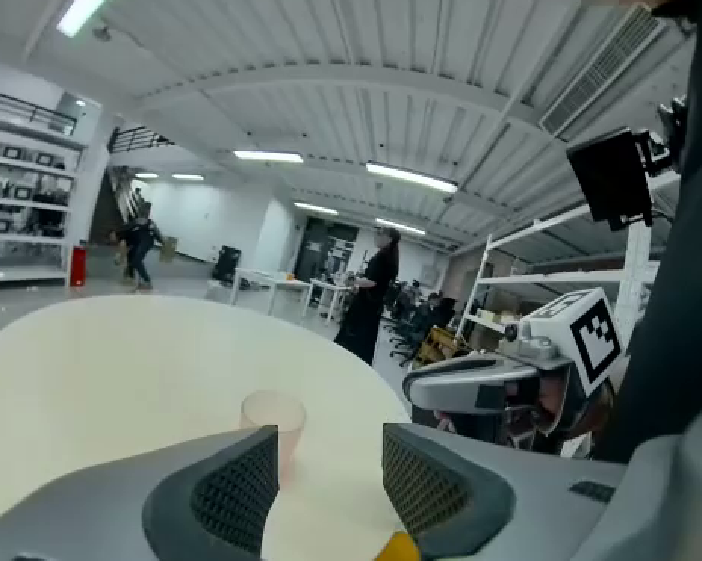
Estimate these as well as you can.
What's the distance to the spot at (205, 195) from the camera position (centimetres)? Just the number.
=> 480.4
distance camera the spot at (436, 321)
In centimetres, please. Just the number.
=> 319.3
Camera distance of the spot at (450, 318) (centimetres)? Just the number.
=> 319.3
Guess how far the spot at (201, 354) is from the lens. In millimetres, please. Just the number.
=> 465
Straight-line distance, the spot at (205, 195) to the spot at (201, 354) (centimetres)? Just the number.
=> 580.3
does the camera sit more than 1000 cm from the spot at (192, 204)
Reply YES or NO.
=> NO
